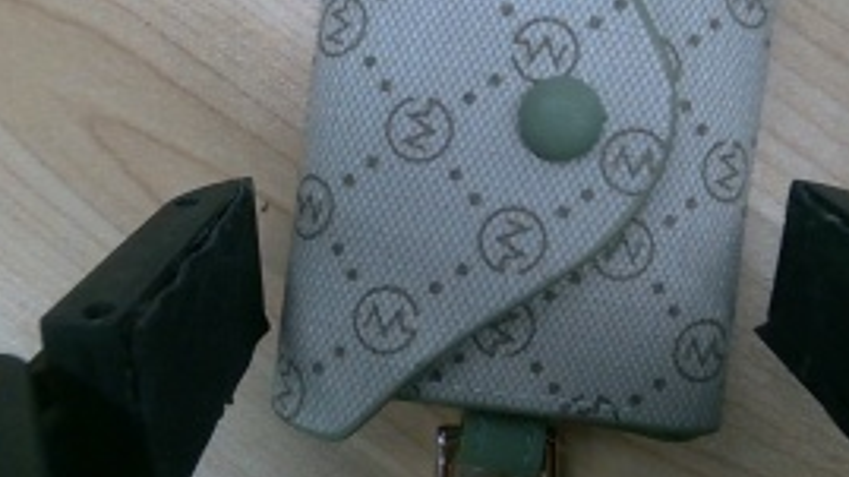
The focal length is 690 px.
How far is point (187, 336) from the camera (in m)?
0.069
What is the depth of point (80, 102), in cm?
11.1
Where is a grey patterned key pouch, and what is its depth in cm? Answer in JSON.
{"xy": [547, 96], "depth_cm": 8.4}
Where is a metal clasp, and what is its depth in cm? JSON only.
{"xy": [493, 465], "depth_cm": 10.1}
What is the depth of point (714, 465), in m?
0.111
